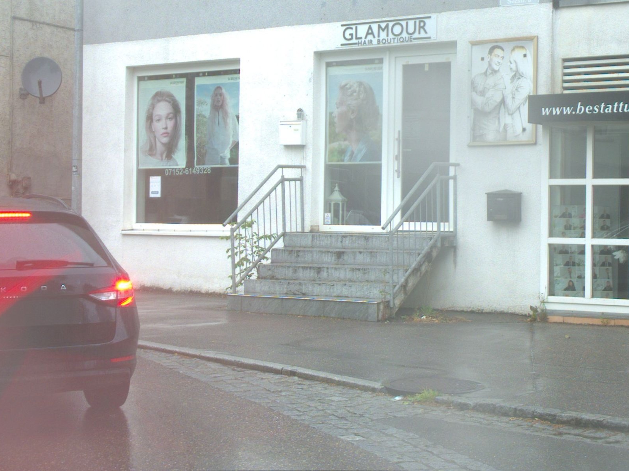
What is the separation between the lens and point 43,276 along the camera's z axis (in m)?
8.18

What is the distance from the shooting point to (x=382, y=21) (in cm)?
1711

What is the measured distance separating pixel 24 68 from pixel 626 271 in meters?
11.3

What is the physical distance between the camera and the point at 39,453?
8106 millimetres

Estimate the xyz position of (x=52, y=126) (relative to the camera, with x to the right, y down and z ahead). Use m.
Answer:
(-4.50, -1.86, 23.07)

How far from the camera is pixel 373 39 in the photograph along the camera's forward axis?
56.3 ft

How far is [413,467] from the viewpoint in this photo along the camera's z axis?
770cm

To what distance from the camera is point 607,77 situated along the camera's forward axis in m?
15.5

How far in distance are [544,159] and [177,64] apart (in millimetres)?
5870

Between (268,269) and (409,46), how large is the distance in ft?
11.1

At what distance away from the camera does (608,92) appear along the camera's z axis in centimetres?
1551

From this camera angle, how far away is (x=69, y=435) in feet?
26.9

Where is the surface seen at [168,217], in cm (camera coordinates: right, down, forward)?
(-231, -28, 2127)

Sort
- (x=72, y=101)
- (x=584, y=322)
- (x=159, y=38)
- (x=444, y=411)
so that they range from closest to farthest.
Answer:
(x=444, y=411), (x=584, y=322), (x=159, y=38), (x=72, y=101)

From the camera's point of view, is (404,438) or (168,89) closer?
(404,438)

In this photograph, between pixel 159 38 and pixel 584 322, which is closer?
pixel 584 322

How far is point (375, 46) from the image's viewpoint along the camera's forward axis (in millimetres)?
17211

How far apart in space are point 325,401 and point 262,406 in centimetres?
57

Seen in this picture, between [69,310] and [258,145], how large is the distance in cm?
1017

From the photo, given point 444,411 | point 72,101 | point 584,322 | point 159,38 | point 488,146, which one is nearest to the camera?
point 444,411

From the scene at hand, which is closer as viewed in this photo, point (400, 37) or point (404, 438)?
point (404, 438)

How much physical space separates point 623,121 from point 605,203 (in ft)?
3.02

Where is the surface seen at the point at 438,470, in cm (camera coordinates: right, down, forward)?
(71, 133, 768)
